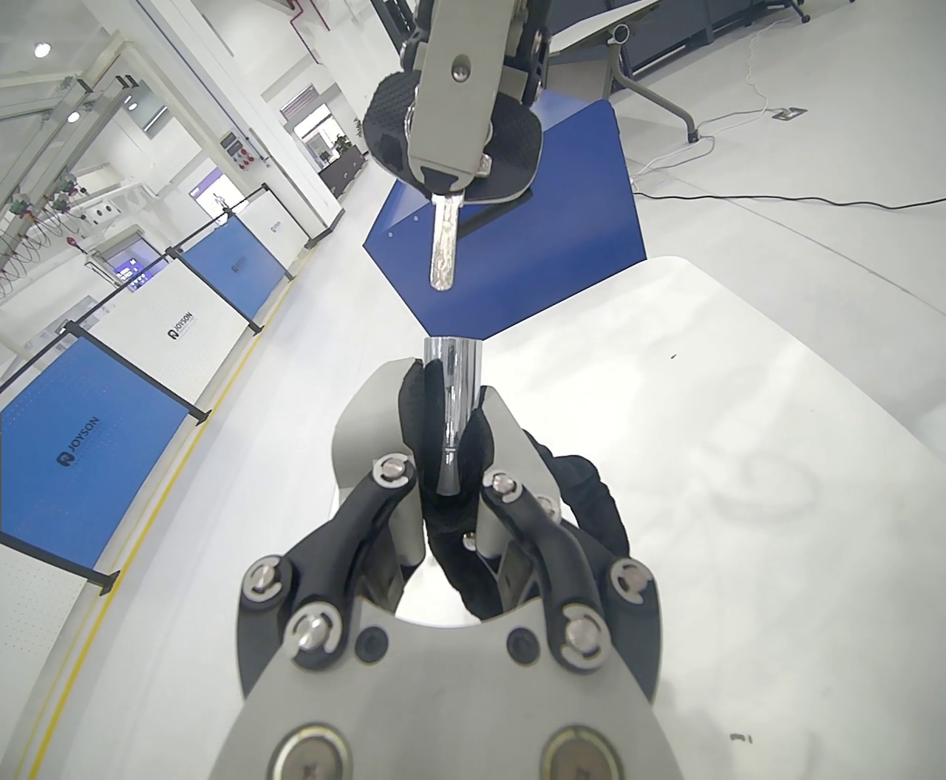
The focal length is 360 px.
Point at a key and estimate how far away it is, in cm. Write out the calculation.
Position in the image: (443, 247)
Opposite edges: (445, 291), (447, 196)
Span in the image = sqrt((447 - 445)^2 + (291 - 196)^2) = 95 px
Physical span: about 3.0 cm
Distance = focal length * physical span / span in the image = 360 * 3.0 / 95 = 11.4 cm
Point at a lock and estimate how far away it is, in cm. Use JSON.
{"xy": [455, 360], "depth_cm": 10.9}
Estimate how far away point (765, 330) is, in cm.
35.3
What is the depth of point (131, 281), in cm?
301.8
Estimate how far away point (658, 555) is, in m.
0.277
